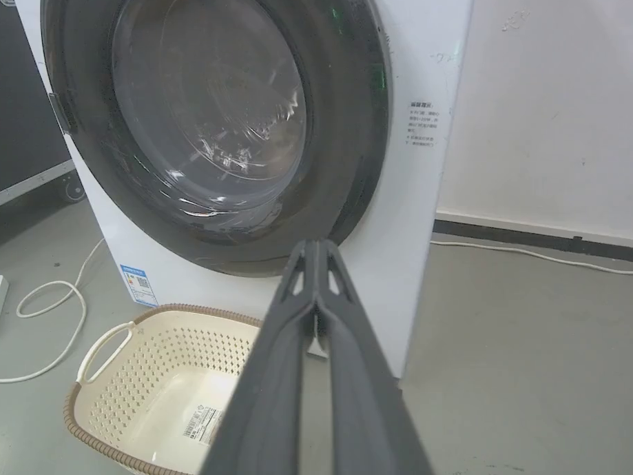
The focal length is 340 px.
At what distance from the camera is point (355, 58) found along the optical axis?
30.4 centimetres

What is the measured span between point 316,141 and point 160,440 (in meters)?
0.53

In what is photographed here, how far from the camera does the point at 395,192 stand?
0.41m

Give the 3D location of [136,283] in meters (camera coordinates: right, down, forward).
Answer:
(-0.391, 0.100, 0.718)

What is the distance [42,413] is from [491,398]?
806mm

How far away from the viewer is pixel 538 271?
0.86 metres

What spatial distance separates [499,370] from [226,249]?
55.4cm

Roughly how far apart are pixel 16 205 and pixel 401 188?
1.57 m

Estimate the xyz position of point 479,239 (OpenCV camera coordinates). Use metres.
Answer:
(0.469, 0.006, 0.982)

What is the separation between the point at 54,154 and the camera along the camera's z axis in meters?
1.11

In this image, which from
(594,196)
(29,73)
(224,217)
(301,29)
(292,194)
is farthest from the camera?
(29,73)

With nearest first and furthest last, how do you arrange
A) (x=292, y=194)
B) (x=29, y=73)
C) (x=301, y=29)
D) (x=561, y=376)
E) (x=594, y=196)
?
(x=301, y=29), (x=292, y=194), (x=561, y=376), (x=594, y=196), (x=29, y=73)

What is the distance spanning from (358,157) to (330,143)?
0.121ft

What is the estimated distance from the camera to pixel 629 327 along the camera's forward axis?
70.6 centimetres

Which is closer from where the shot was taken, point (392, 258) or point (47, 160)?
point (392, 258)

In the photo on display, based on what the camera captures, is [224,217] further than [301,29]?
Yes

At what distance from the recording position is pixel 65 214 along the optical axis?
120.2 cm

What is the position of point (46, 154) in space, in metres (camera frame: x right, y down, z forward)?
(-0.908, -0.278, 1.080)

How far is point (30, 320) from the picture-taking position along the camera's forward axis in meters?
0.77

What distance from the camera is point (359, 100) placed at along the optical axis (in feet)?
1.05

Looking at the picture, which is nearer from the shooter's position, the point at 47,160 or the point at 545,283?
the point at 545,283

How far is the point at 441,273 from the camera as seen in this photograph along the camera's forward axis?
0.88 meters

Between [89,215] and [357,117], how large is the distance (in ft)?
3.98
